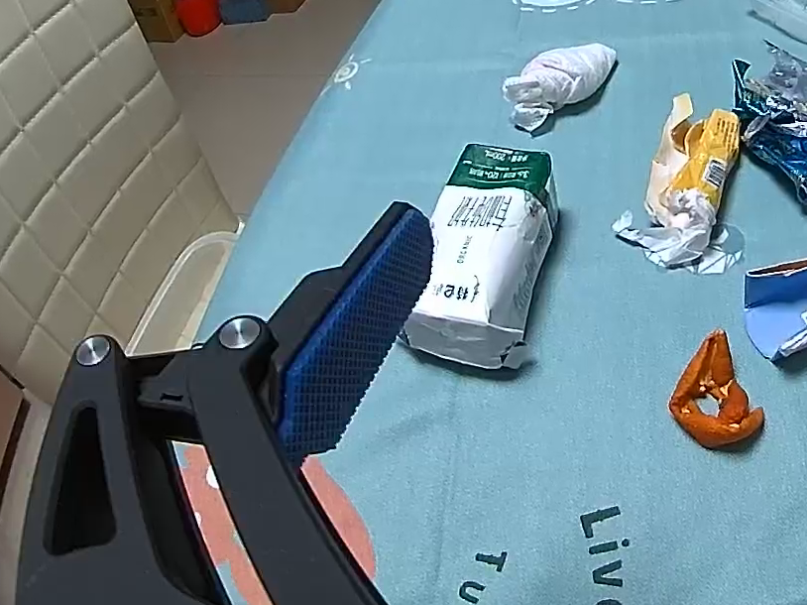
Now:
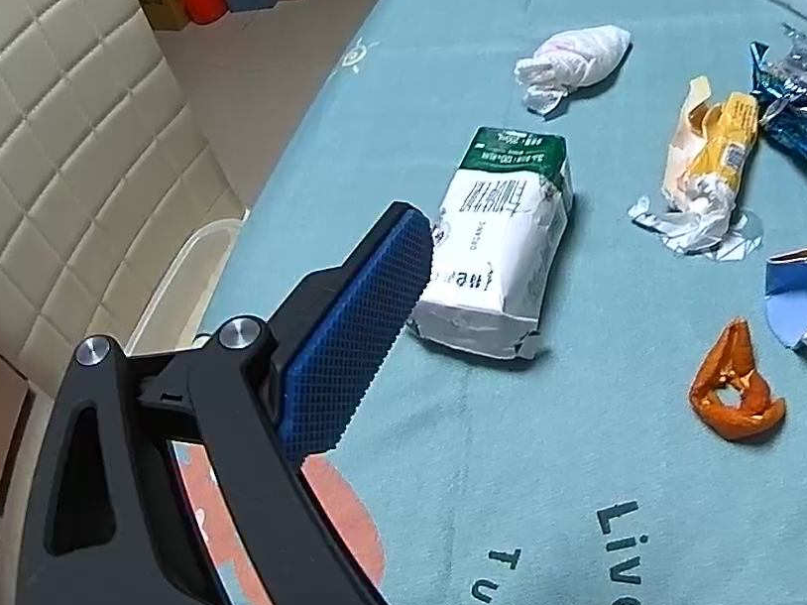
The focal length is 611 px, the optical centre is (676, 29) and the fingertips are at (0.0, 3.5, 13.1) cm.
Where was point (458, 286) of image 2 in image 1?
[446, 298]
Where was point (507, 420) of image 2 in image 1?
[494, 426]
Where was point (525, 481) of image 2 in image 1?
[513, 486]
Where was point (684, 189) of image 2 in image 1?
[666, 205]
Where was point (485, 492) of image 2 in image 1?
[473, 496]
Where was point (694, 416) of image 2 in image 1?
[675, 424]
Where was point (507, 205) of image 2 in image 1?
[493, 220]
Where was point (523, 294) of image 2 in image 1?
[509, 306]
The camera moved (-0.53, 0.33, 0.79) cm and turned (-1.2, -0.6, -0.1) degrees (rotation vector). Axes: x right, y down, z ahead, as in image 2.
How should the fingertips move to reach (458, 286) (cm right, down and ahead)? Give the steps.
In image 1: (446, 298)
Lens distortion: too large to triangulate
Estimated depth ≈ 21.2 cm
Right of the camera ≈ -8.5 cm
Down from the camera ≈ 10.0 cm
From the fingertips = (right, down, depth) - fingertips = (-8.5, 10.0, 21.2) - (0.0, 3.5, 13.1) = (-8.5, 6.5, 8.1) cm
Would the fingertips close on that exact spot? no
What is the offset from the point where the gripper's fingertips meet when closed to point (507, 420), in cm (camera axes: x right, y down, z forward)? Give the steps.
In image 1: (494, 426)
Lens distortion: too large to triangulate
Estimated depth ≈ 20.1 cm
Right of the camera ≈ -6.8 cm
Down from the camera ≈ 15.6 cm
From the fingertips = (right, down, depth) - fingertips = (-6.8, 15.6, 20.1) - (0.0, 3.5, 13.1) = (-6.8, 12.1, 7.0) cm
Would the fingertips close on that exact spot? no
